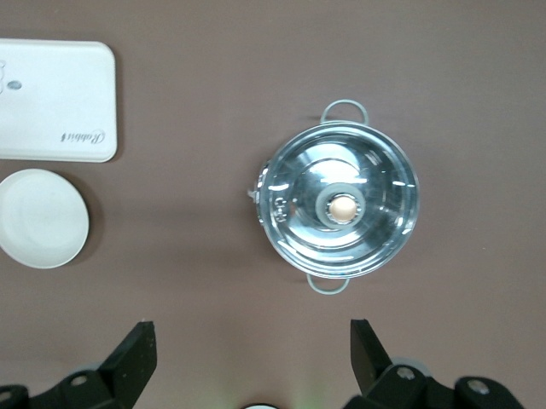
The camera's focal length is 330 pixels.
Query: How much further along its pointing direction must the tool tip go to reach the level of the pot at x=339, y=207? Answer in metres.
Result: 0.295 m
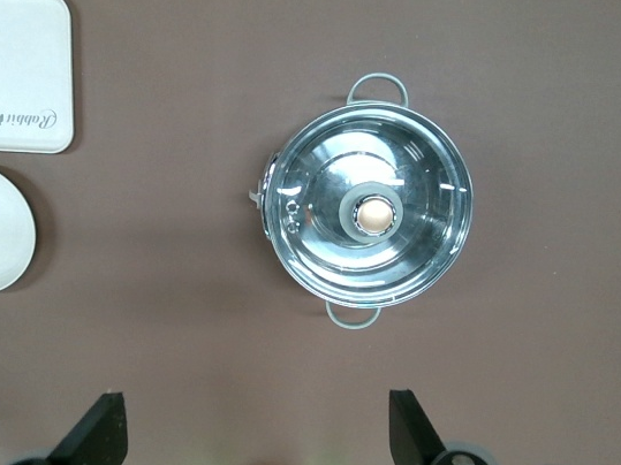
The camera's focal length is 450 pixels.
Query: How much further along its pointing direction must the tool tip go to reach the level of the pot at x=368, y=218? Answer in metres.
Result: 0.315 m
